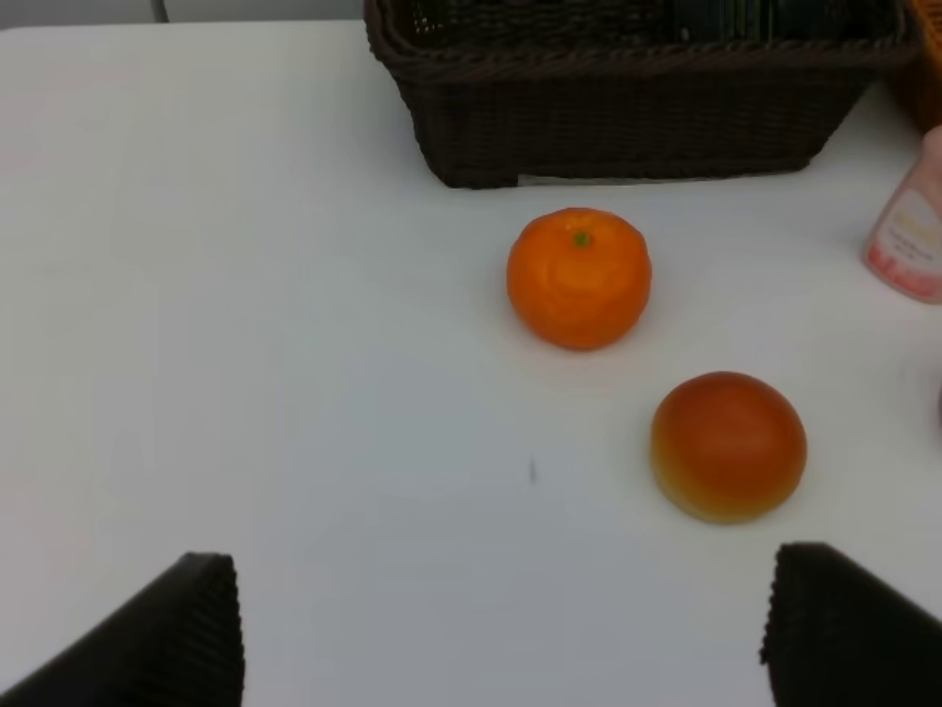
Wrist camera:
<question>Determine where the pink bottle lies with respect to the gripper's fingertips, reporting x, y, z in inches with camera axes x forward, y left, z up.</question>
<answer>[12.5, -8.0, 3.3]</answer>
